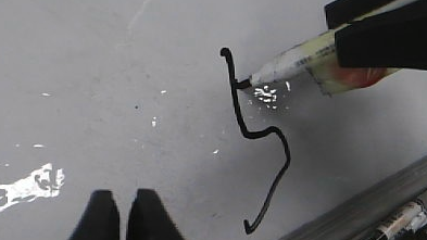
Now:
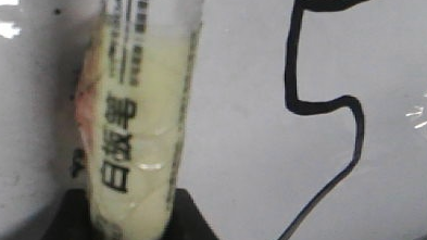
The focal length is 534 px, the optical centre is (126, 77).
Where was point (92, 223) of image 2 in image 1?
on the gripper
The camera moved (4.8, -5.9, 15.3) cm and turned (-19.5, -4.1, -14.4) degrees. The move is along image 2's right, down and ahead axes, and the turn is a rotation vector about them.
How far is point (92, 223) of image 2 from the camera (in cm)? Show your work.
Match in image 1: it moves with the camera, so can't triangulate
Estimated depth ≈ 9.2 cm
